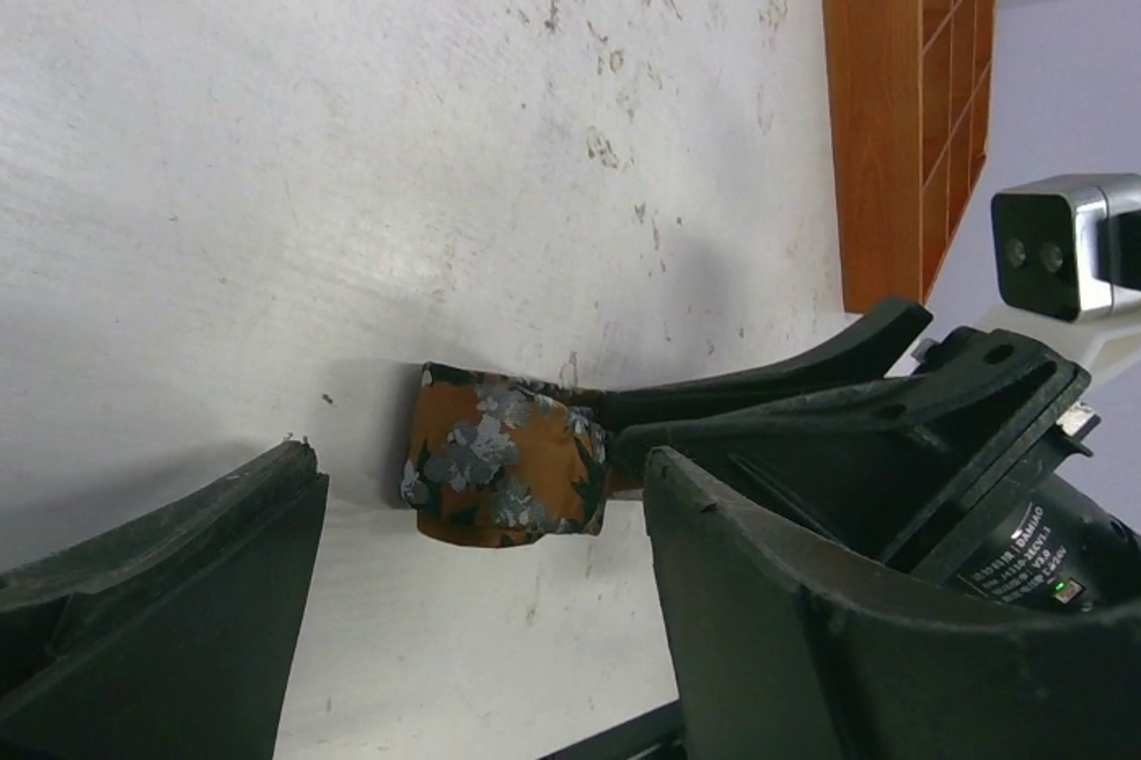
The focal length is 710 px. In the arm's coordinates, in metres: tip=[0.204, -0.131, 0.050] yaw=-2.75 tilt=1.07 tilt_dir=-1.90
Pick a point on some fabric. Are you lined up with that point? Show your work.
Fabric: pixel (504, 478)
Where the gripper would land if lowered vertically: (341, 423)
Gap right in the picture ~ 0.019 m
Gap up in the picture ~ -0.011 m
Picture right, in the arm's axes = (cos(yaw), sin(yaw)) = (cos(-2.75), sin(-2.75)) = (-0.924, -0.382)
Picture up, in the arm's axes = (-sin(yaw), cos(yaw)) = (0.382, -0.924)
Move = gap right * picture right + gap up * picture up = 0.019 * (-0.924, -0.382) + (-0.011) * (0.382, -0.924) = (-0.022, 0.003) m
Goal = tip + move = (0.204, -0.131) + (-0.022, 0.003) = (0.182, -0.128) m
Distance to move = sqrt((-0.022)**2 + 0.003**2) = 0.022 m
Lined up (within 0.02 m)? 0.022 >= 0.02, so no
